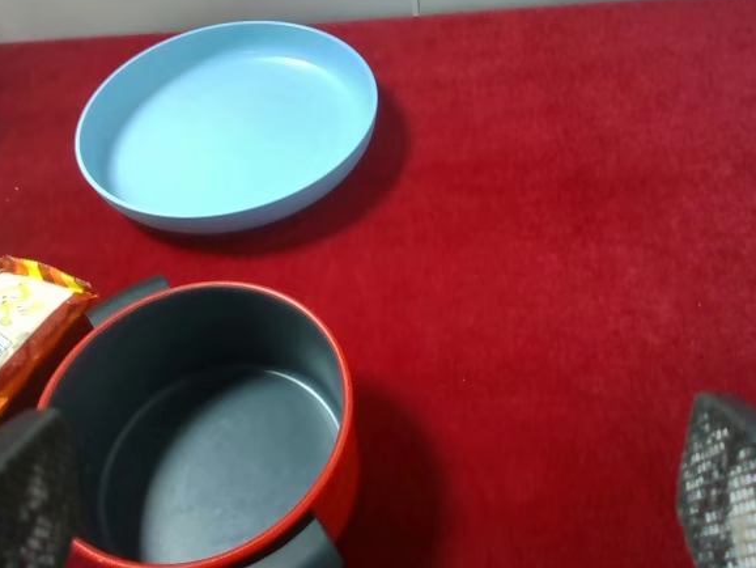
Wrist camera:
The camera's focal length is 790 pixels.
Distance, please: fingertips to the packet near (0, 312). Report lengths in inches. No need to be exact.
15 inches from the fingertips.
